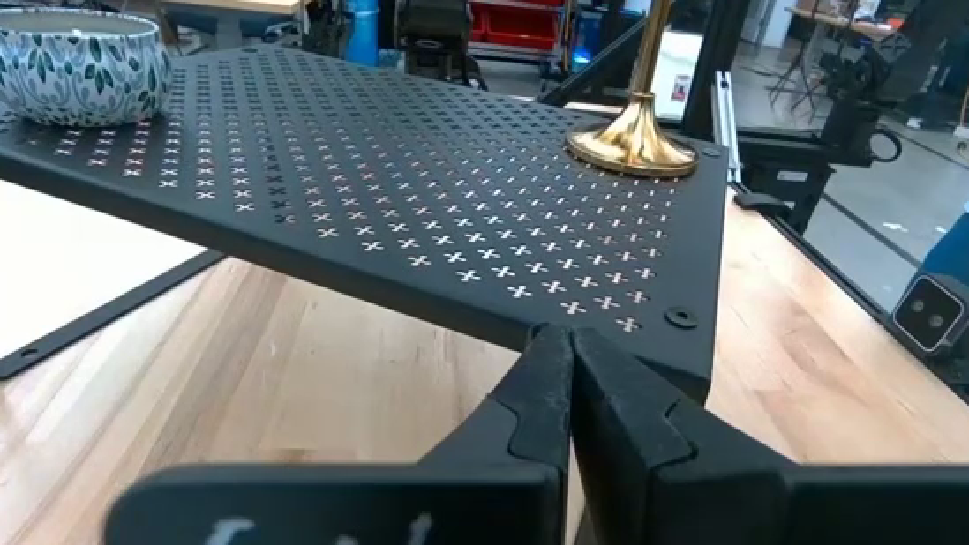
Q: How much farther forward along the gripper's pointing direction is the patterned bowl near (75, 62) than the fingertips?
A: Still 12.3 cm.
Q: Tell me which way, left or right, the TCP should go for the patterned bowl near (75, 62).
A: I'm going with left.
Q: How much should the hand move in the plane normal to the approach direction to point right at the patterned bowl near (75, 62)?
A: Move 17.5 cm left and 5.1 cm up.
